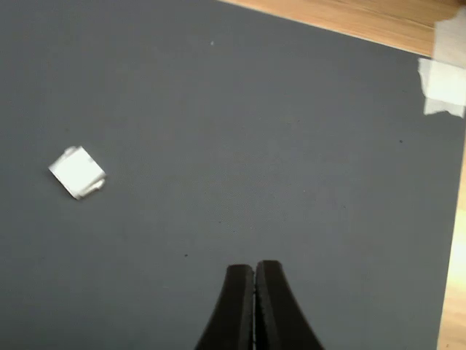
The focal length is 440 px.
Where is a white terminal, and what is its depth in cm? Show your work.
Position in the image: (78, 173)
Edges: (62, 154), (94, 190)
Apparent size = √((94 - 62)² + (190 - 154)²) = 48 px
Real size ≈ 3.1 cm
Distance = focal length × real size / apparent size = 440 × 3.1 / 48 = 28.4 cm
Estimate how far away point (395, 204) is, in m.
0.309
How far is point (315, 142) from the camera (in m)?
0.313
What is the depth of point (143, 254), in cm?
28.5
